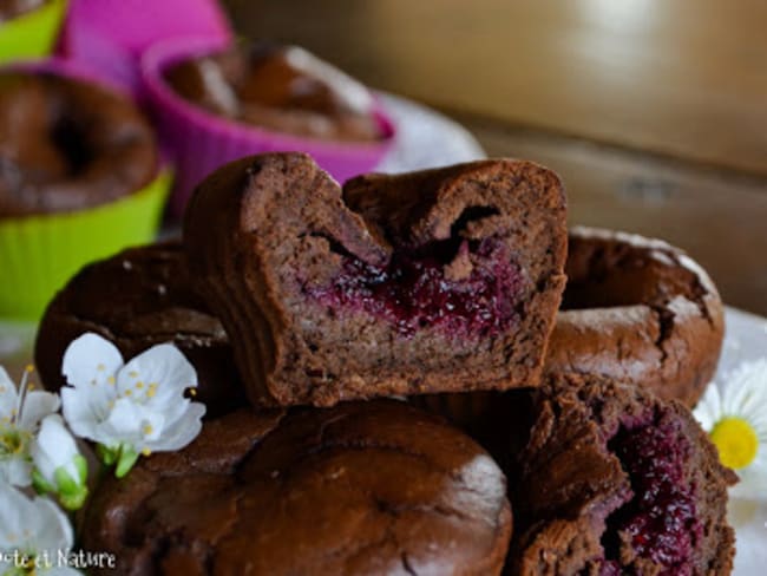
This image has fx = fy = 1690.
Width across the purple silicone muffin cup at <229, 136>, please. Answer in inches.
2.6

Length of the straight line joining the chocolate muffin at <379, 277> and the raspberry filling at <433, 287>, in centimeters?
1.0

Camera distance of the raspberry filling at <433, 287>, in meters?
0.296

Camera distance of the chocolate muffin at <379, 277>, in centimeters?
29.9

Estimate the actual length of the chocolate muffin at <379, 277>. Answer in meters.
0.065

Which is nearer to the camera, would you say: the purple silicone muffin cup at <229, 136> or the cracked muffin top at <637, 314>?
cracked muffin top

